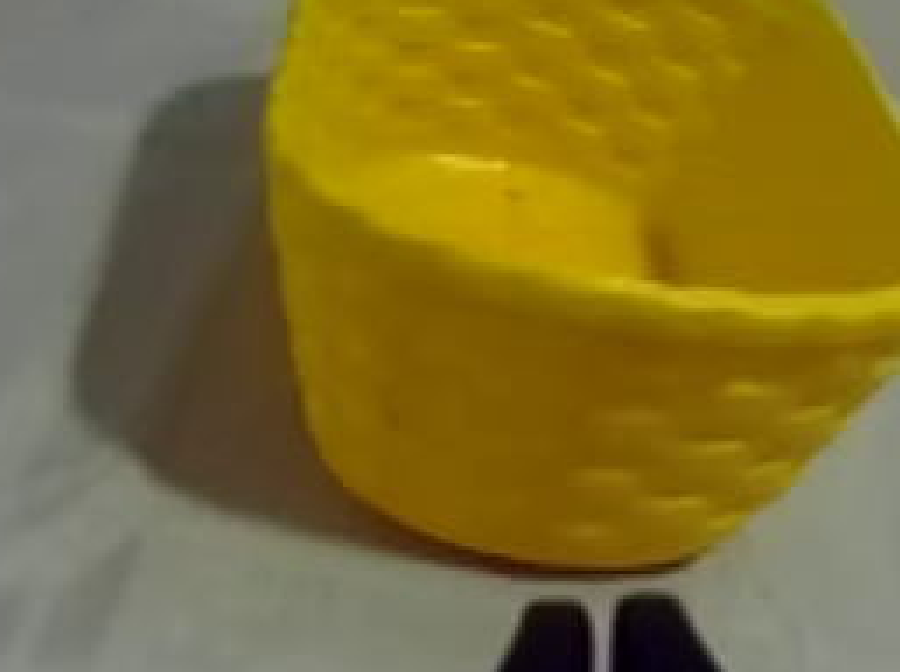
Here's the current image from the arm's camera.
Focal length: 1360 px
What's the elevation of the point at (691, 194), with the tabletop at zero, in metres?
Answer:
0.023
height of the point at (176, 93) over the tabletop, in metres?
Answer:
0.000
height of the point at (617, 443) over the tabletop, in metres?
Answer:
0.064
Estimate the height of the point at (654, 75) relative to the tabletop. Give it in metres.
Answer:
0.057
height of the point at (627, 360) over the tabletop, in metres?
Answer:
0.093
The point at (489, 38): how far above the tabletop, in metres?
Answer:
0.056
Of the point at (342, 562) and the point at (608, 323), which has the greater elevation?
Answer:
point at (608, 323)
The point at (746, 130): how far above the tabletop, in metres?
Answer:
0.059
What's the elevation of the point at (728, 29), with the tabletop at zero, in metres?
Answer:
0.086
